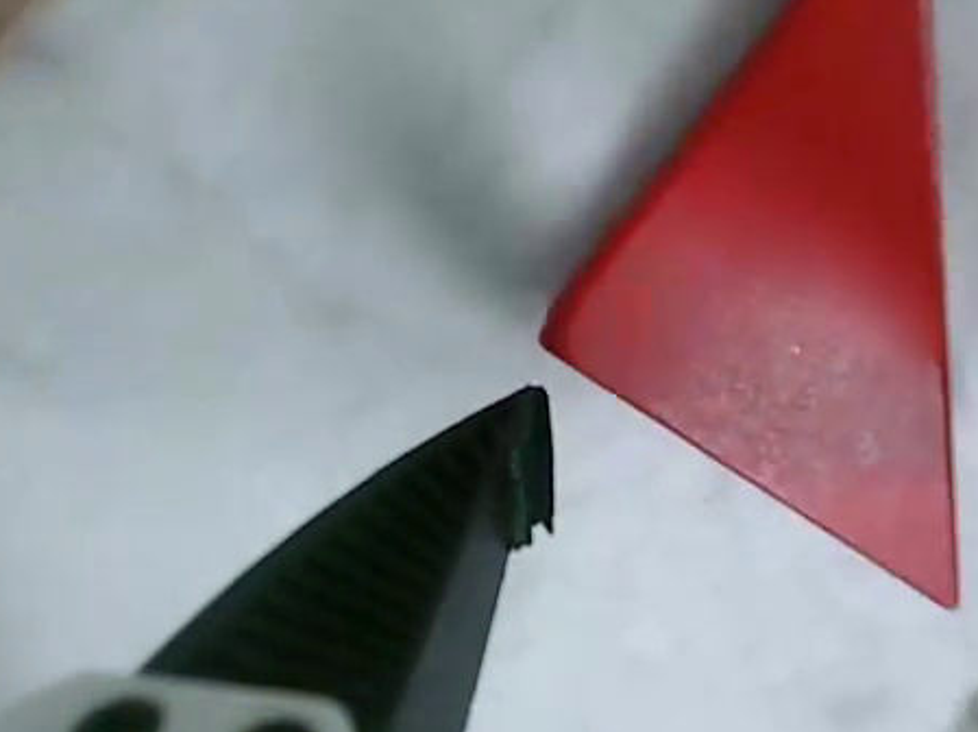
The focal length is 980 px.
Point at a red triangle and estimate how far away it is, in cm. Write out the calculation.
Position in the image: (811, 279)
Opposite edges: (595, 246), (941, 229)
Apparent span = √((941 − 595)² + (246 − 229)²) = 346 px
Actual span ≈ 4.1 cm
Depth = focal length × actual span / apparent span = 980 × 4.1 / 346 = 11.6 cm
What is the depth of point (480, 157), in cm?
12.1
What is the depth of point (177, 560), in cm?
15.8
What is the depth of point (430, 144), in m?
0.121
